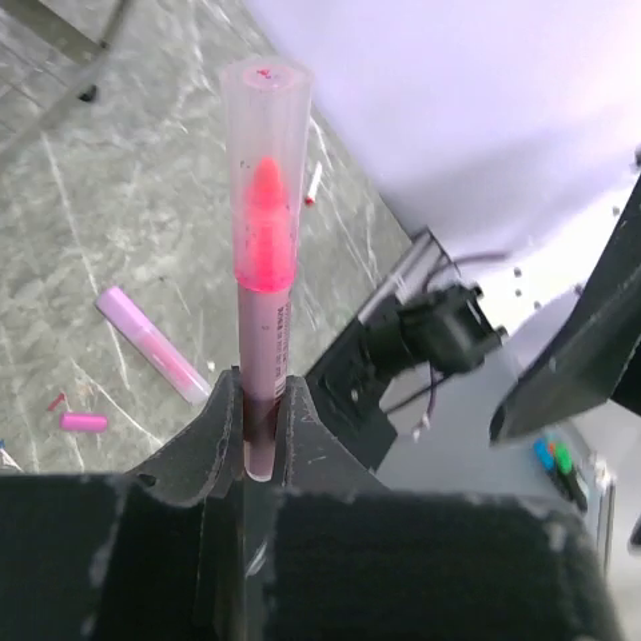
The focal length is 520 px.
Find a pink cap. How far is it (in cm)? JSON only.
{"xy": [72, 421], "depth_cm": 36.8}
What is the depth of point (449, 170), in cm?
75.2
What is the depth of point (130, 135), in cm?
50.6
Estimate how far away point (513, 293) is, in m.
0.496
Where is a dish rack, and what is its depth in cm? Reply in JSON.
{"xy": [24, 63], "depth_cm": 45.4}
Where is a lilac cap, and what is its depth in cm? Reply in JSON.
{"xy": [114, 303], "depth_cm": 41.1}
